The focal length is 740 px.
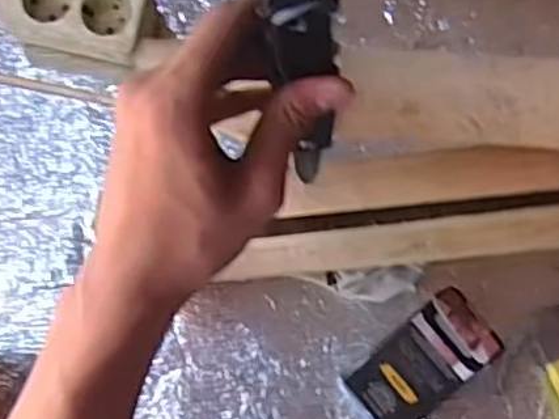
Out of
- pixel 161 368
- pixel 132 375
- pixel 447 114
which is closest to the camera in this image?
pixel 132 375

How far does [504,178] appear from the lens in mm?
445

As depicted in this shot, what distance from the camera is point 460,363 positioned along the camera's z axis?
484mm

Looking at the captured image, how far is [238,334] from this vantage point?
0.511 meters

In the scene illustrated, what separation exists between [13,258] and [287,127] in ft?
0.973

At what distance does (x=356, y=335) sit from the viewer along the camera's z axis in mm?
513

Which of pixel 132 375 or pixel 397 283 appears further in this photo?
pixel 397 283

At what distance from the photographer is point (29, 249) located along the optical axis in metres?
0.541

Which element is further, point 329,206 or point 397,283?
point 397,283

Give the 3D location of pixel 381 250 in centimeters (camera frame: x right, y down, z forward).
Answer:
(6.3, 2.6, 45.5)

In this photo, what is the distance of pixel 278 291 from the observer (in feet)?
1.715

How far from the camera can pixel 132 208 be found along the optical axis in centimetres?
30.1

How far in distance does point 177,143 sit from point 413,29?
0.360 metres

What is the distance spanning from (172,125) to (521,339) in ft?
1.036

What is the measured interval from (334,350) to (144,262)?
0.783ft

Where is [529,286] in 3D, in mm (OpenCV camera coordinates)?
(179, 55, 524)

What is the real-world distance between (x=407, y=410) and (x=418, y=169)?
15.7cm

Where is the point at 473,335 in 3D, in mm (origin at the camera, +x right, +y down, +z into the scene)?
(129, 84, 488)

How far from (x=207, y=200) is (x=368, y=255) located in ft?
0.595

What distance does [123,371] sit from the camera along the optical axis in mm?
304

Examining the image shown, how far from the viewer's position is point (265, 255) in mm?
456

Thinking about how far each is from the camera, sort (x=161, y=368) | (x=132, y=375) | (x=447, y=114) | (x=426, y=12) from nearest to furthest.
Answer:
(x=132, y=375) < (x=447, y=114) < (x=161, y=368) < (x=426, y=12)
